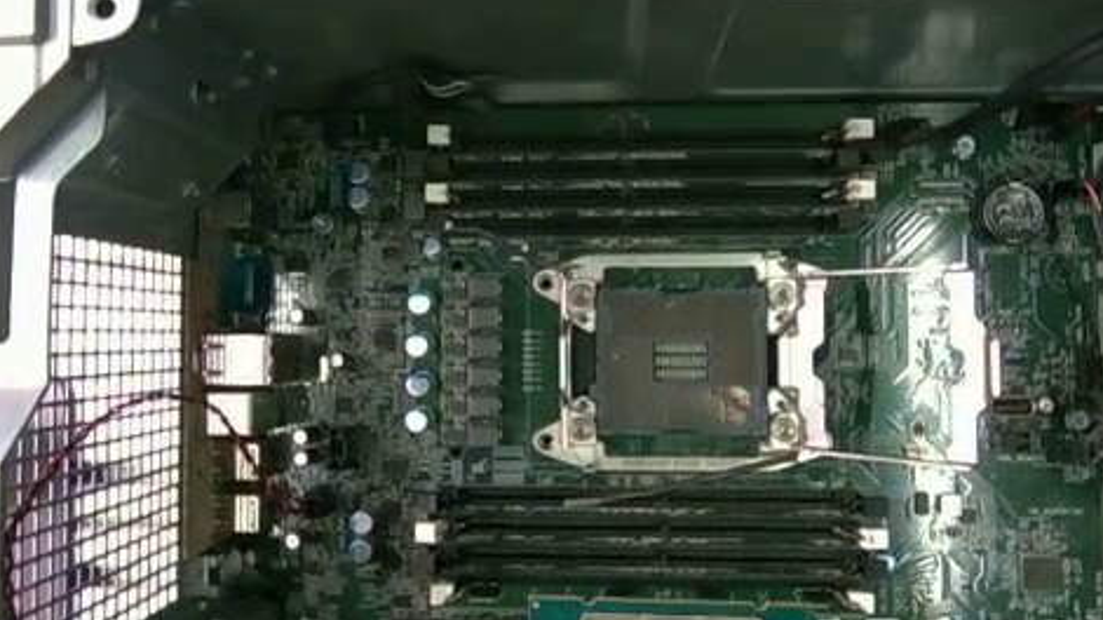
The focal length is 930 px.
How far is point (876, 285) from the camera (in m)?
0.320
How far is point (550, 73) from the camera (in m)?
0.293
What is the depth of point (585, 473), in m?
0.323
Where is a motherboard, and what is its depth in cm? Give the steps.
Position in the image: (756, 360)
Endpoints: (258, 446), (1098, 468)
Apparent span = sqrt((1098 - 258)^2 + (468 - 446)^2) = 840 px
True span: about 28.7 cm
Distance from the camera = focal length * true span / apparent span = 930 * 28.7 / 840 = 31.8 cm
